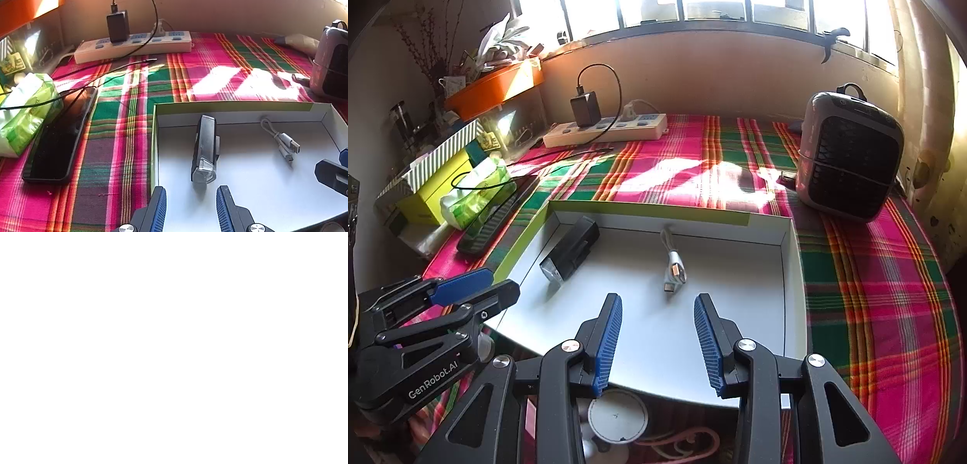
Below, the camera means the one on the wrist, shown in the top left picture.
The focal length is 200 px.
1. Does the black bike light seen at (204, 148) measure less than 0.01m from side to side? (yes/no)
No
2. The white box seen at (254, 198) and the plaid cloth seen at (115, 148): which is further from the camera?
plaid cloth
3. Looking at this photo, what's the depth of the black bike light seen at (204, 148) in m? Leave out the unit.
0.175
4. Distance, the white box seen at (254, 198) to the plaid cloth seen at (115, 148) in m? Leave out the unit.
0.155
